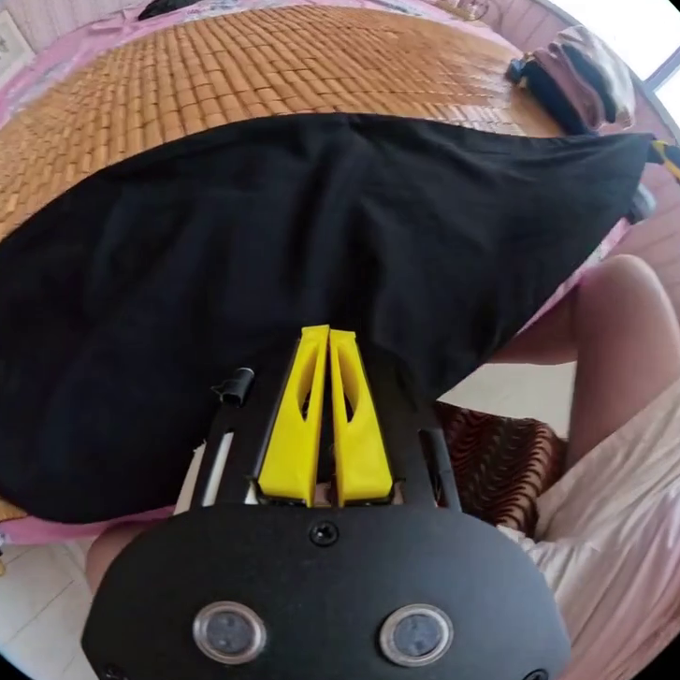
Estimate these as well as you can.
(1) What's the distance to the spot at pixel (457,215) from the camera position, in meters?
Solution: about 0.241 meters
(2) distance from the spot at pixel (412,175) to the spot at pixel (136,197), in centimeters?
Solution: about 27.4 centimeters
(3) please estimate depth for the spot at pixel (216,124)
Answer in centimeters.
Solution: about 22.2 centimeters
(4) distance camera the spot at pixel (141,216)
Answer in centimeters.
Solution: about 17.1 centimeters
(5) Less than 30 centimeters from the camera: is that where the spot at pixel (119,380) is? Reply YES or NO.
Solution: YES
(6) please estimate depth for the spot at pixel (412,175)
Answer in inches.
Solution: about 9.3 inches
